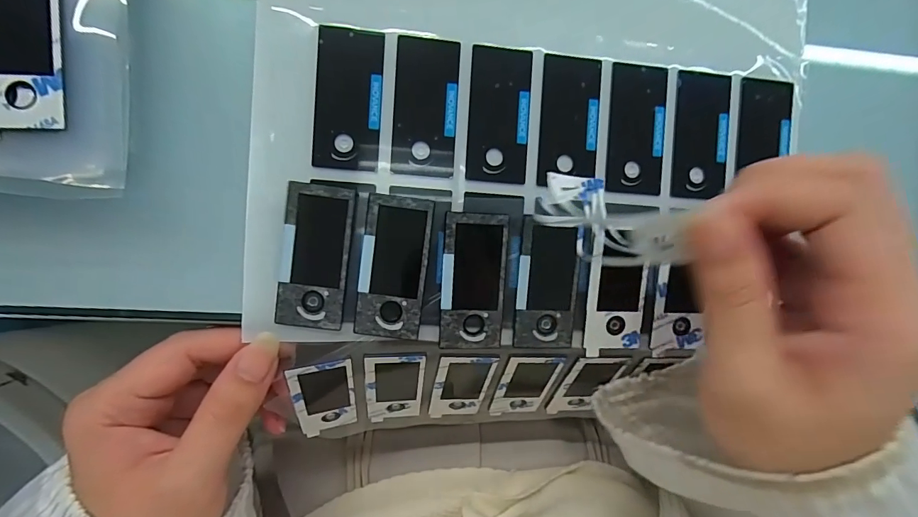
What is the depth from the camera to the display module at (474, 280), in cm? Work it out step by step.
Edge pixels: (478, 214), (469, 348)
Actual size across the line of sight ≈ 5.8 cm
Size in the image = √((478 - 469)² + (348 - 214)²) = 134 px
Focal length ≈ 420 px
Depth = focal length · actual size / size in the image = 420 · 5.8 / 134 = 18.2 cm
